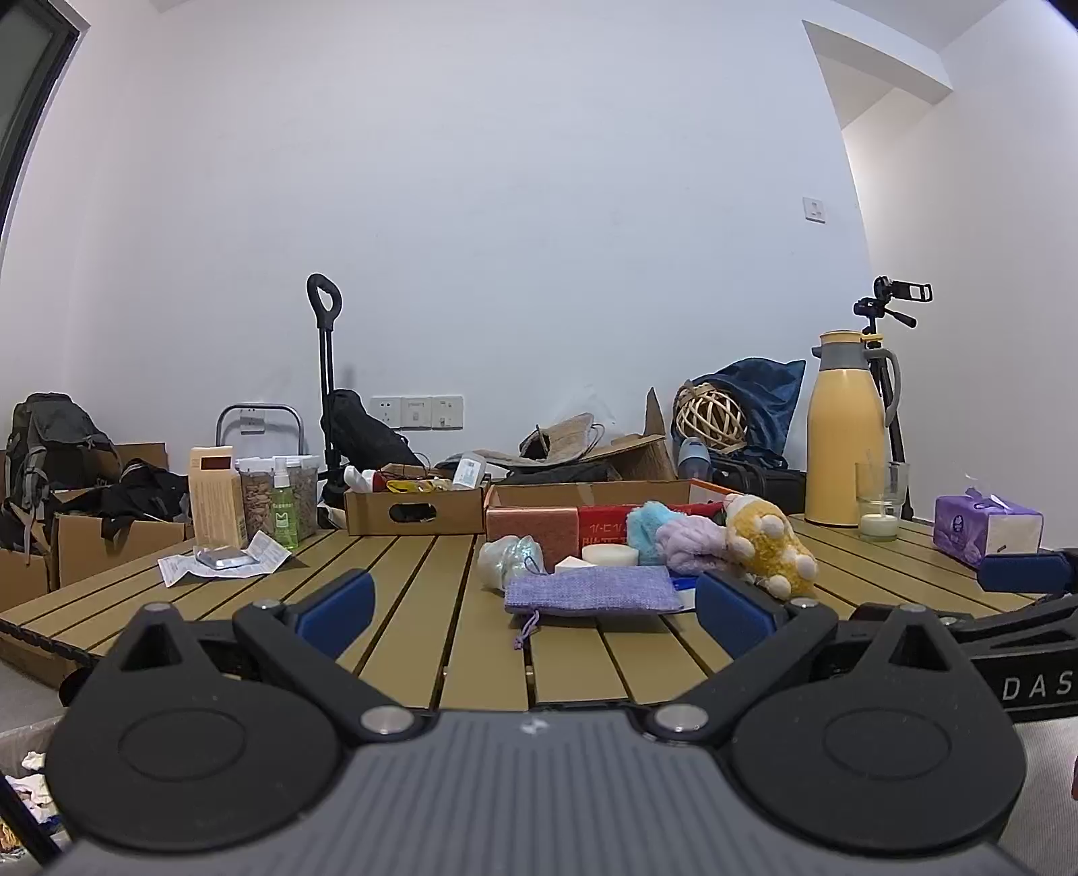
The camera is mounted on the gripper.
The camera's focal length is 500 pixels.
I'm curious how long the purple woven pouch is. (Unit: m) 0.13 meters
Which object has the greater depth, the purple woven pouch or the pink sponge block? the pink sponge block
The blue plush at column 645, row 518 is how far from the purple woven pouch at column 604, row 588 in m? 0.15 meters
